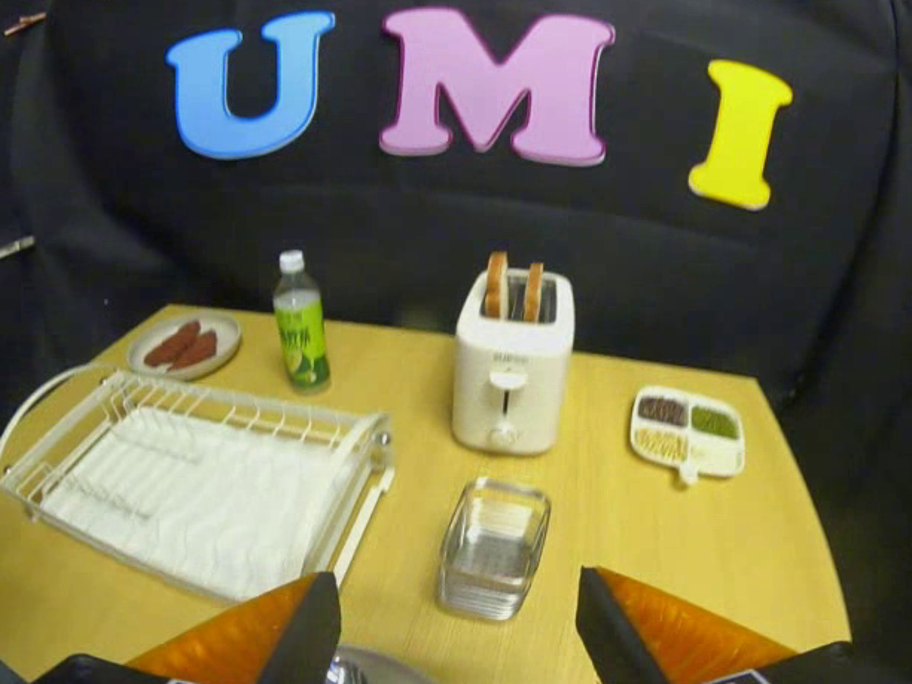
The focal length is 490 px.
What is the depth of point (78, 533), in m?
0.39
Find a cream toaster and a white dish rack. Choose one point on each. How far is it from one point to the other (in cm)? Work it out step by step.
Cream toaster: pixel (512, 350), depth ≈ 48.2 cm
White dish rack: pixel (201, 479), depth ≈ 48.8 cm
Difference across the image ≈ 38.1 cm
Depth difference = 48.8 - 48.2 = 0.6 cm
Distance = sqrt(difference across the image^2 + depth difference^2) = sqrt(38.1^2 + 0.6^2) = 38.1 cm
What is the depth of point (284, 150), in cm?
68.0
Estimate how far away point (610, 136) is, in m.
0.64
